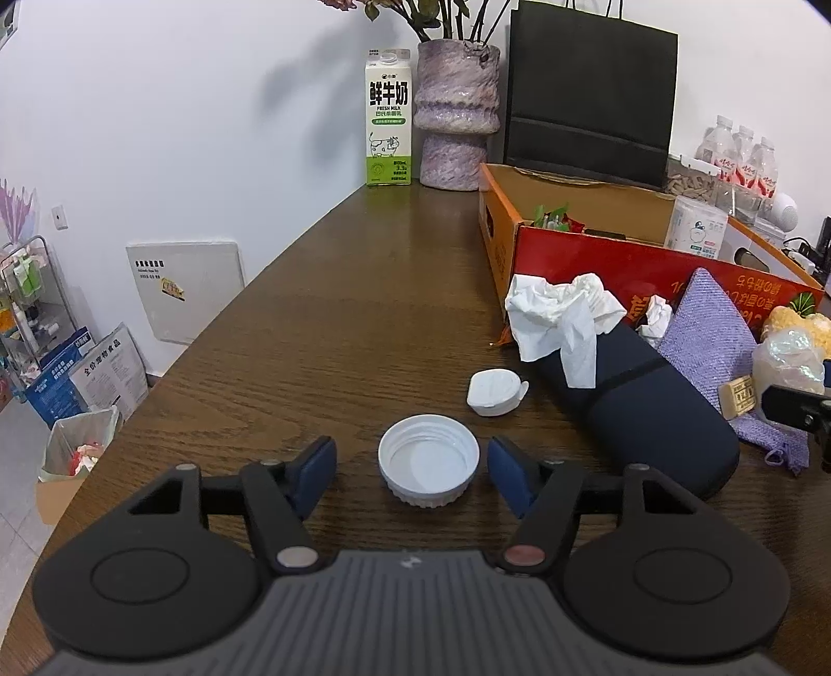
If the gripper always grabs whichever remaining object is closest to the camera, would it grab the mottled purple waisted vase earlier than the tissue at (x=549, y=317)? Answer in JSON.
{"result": "no"}
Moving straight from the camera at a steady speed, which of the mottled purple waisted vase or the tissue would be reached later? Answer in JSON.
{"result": "the mottled purple waisted vase"}
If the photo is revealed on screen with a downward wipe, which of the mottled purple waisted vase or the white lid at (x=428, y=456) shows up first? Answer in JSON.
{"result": "the mottled purple waisted vase"}
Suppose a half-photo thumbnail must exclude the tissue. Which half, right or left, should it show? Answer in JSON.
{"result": "left"}
